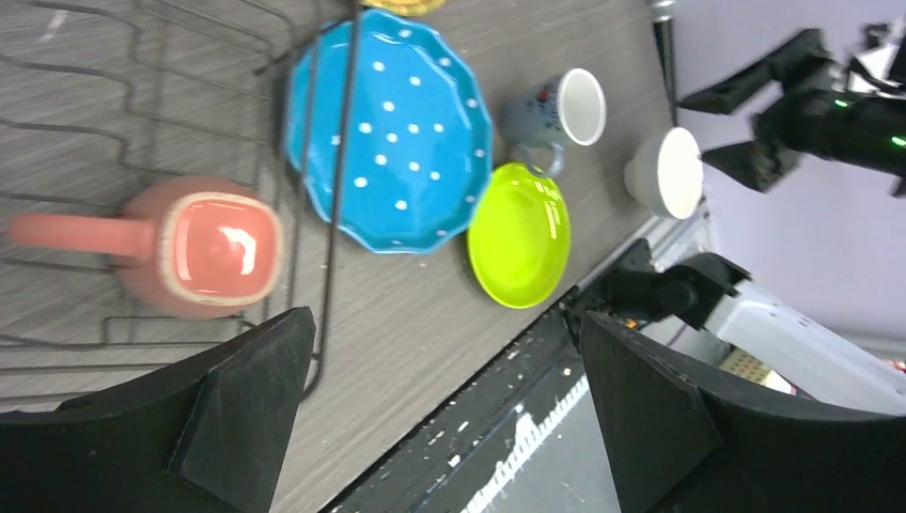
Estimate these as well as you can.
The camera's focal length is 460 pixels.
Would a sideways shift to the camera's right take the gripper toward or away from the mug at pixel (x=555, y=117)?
toward
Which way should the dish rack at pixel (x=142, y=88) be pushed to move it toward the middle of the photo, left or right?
right
